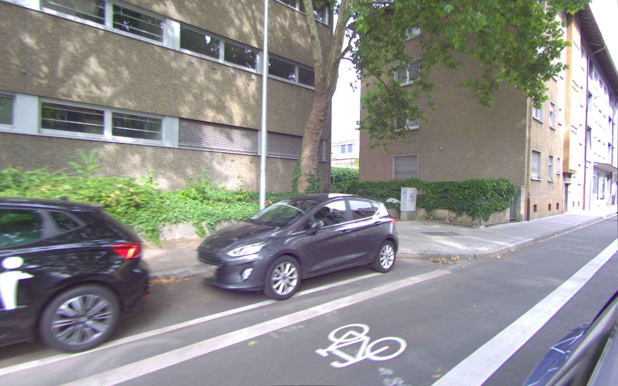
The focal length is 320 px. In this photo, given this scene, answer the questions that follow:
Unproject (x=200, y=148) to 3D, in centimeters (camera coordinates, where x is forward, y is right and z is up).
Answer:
(1345, -439, 166)

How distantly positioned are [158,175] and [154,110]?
7.85 feet

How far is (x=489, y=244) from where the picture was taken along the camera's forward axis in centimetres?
867

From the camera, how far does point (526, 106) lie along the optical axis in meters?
15.2

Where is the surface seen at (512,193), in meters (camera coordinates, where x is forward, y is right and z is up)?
(13.50, 8.78, -0.15)

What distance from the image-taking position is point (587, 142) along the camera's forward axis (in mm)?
24913

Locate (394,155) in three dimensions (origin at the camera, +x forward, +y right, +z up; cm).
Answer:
(2082, 586, 211)

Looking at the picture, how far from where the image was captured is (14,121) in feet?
32.2

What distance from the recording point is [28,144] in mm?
9938

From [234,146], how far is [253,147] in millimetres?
1023

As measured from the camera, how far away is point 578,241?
32.9ft

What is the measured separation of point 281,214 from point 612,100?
44.4 meters

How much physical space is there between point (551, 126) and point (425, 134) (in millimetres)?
6722

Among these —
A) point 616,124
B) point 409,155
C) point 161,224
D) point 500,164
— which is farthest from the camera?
point 616,124

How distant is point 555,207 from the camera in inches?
735

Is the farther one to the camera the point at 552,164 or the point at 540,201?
the point at 552,164

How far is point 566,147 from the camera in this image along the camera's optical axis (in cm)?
2018

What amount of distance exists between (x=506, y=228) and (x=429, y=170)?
25.1 feet

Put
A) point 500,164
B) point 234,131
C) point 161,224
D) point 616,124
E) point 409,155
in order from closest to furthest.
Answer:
point 161,224
point 234,131
point 500,164
point 409,155
point 616,124

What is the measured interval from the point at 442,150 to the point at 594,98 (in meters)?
19.8

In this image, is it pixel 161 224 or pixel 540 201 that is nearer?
pixel 161 224

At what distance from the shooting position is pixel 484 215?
11902mm

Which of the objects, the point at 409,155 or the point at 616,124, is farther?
the point at 616,124
